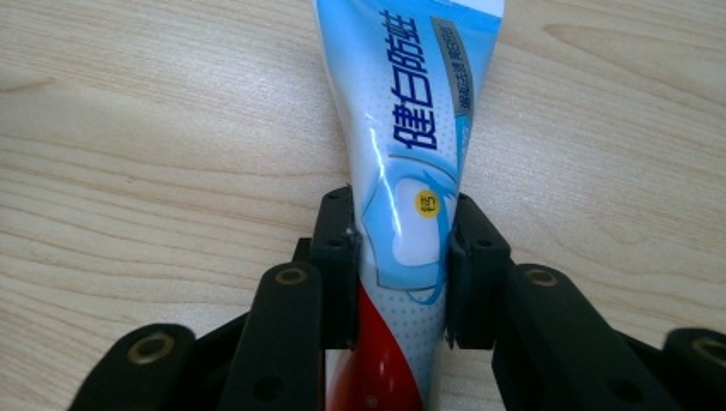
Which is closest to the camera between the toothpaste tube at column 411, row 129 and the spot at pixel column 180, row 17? The toothpaste tube at column 411, row 129.
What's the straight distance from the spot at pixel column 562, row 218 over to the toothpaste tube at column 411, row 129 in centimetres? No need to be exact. 7 cm.
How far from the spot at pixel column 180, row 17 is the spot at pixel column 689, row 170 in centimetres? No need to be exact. 18 cm.
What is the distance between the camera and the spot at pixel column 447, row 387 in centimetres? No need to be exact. 11 cm.
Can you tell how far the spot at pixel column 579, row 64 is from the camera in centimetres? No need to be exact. 13 cm.
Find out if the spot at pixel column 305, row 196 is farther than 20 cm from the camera No.
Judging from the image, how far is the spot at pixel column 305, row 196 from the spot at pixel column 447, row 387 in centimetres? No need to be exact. 7 cm.
